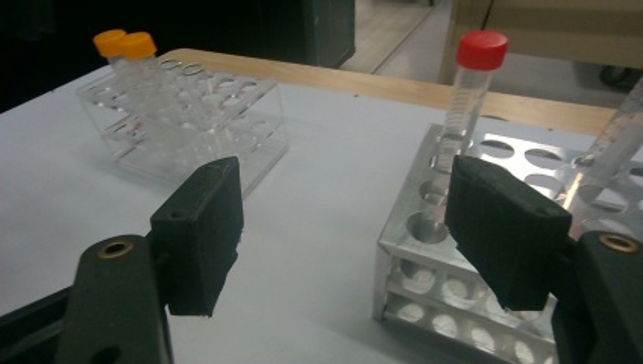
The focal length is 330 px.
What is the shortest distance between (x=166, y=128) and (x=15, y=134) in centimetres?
25.3

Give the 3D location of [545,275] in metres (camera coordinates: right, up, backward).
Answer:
(0.049, -0.021, -0.072)

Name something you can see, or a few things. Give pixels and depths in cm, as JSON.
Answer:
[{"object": "metal rack", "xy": [455, 288], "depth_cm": 15.4}]

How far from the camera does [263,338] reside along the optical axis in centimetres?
18.8

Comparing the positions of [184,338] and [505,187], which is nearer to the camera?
[505,187]

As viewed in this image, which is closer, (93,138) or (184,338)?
(184,338)

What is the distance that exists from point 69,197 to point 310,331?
247 millimetres

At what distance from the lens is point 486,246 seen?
8.4 cm

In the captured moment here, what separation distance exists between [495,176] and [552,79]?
220.8 cm

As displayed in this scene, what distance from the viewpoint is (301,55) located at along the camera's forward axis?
1.495 meters

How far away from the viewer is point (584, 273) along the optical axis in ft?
0.197

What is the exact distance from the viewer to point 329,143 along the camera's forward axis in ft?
1.064

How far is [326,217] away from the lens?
0.833 ft

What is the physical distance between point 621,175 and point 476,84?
0.283 ft

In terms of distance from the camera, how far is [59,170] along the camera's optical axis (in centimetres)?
31.7

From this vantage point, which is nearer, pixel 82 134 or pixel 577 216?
pixel 577 216

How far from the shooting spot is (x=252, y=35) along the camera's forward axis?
137.8 centimetres

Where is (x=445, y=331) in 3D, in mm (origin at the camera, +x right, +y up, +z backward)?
(66, -80, -175)
